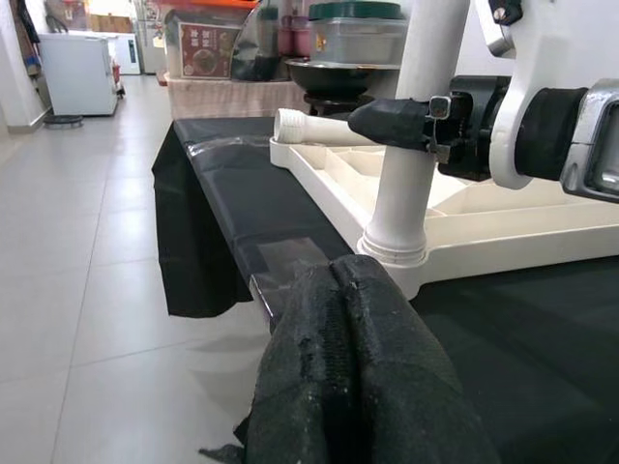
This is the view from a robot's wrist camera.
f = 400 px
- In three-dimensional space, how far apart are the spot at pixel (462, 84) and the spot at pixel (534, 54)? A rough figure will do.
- 43mm
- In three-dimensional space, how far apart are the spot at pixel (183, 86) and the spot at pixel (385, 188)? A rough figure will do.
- 1322mm
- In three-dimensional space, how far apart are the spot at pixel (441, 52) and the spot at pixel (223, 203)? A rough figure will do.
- 295mm
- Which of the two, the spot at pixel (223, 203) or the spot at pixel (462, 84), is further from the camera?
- the spot at pixel (223, 203)
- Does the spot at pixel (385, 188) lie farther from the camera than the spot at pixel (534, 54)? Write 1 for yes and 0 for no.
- 1
